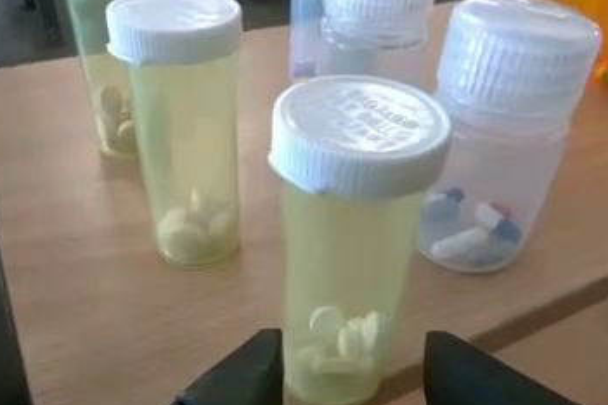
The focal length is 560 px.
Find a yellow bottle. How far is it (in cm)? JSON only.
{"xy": [350, 241], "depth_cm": 9.4}
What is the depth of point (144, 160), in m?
0.135
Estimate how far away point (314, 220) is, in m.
0.092
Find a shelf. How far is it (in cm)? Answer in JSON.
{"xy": [66, 319], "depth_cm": 13.2}
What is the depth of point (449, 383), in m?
0.091
